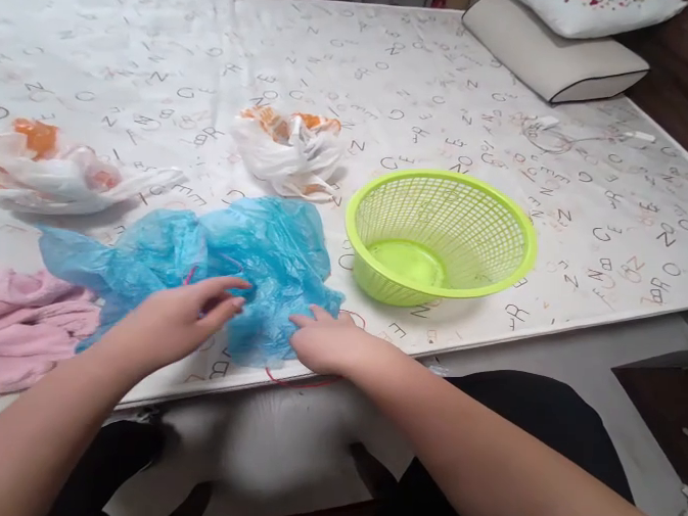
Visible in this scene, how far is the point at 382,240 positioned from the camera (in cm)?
61.5

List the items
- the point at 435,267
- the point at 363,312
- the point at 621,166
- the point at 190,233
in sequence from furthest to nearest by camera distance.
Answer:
the point at 621,166 > the point at 435,267 > the point at 363,312 > the point at 190,233

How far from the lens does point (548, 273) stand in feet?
2.152

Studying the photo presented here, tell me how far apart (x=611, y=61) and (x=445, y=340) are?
46.68 inches

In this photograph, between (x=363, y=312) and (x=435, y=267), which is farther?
(x=435, y=267)

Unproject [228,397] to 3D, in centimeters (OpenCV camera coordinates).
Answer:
(-29.0, 46.9, 79.1)

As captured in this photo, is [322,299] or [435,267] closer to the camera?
[322,299]

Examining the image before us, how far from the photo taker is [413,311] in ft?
1.859

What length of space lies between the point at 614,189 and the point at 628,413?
0.871 meters

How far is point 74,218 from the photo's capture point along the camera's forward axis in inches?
23.03

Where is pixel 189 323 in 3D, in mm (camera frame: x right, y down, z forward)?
(-142, 81, 295)

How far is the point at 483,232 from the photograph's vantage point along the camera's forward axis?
503mm

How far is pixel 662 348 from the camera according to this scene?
1118mm

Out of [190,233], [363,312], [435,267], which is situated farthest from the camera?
[435,267]

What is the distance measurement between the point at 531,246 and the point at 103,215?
0.718m

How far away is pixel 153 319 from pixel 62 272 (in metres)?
0.258

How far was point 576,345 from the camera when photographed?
1016mm

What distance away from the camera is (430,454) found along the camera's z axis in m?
0.250

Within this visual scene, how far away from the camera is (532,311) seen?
1.958 feet

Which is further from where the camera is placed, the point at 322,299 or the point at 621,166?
the point at 621,166

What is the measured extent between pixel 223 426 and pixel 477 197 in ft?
2.884

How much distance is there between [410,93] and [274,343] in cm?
93.9

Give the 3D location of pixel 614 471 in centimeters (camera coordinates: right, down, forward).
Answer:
(28.0, 29.3, 30.4)
